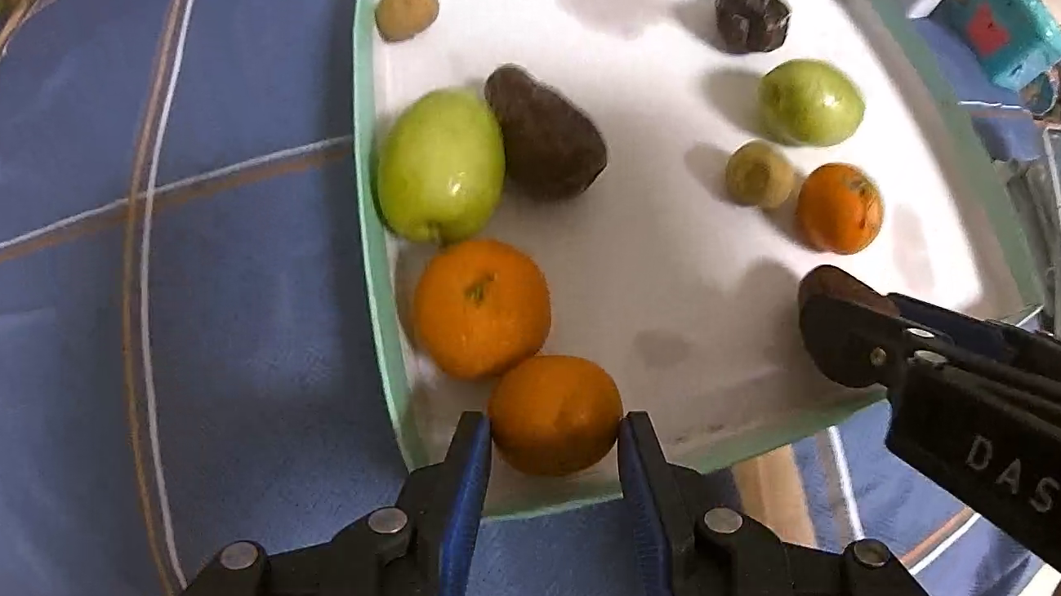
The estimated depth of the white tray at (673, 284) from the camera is 166 millimetres.
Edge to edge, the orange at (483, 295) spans 37 millimetres.
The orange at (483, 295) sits 125 millimetres from the camera.
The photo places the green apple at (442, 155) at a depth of 132 millimetres.
